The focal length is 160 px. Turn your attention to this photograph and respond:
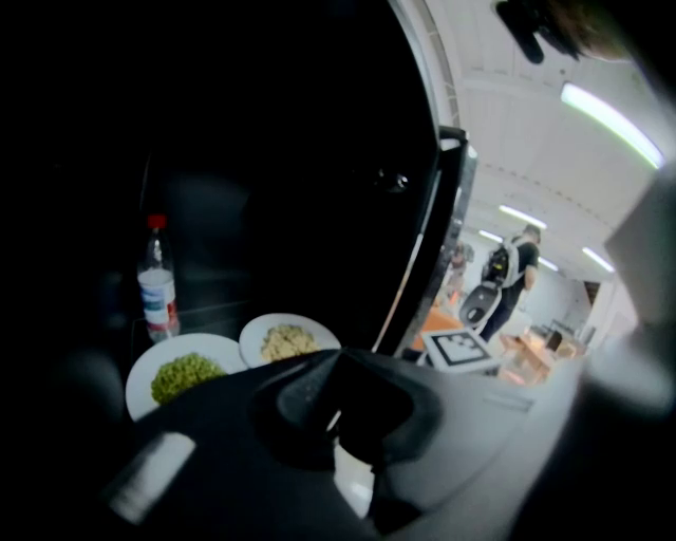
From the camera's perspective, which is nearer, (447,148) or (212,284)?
(447,148)

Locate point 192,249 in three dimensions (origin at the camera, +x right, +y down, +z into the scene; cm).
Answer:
(-28.0, -4.1, 23.8)

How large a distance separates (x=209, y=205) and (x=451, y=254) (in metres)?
0.424

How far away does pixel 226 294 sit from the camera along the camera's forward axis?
12.84 inches

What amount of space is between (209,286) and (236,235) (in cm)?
12.7

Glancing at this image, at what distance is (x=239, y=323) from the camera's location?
1.199 feet

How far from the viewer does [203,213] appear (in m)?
0.235

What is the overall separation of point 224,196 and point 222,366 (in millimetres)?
293

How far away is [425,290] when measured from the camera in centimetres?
20.9

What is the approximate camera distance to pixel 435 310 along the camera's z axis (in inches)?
42.21

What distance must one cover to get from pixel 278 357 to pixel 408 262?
0.731 ft

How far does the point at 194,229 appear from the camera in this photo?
231mm

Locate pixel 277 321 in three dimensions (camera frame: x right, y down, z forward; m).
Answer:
(-0.108, 0.088, 0.259)

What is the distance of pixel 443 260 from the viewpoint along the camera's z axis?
20.4 cm

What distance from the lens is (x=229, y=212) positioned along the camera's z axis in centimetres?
27.5

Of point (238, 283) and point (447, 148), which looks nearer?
point (447, 148)

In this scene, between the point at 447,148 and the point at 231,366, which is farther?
the point at 447,148
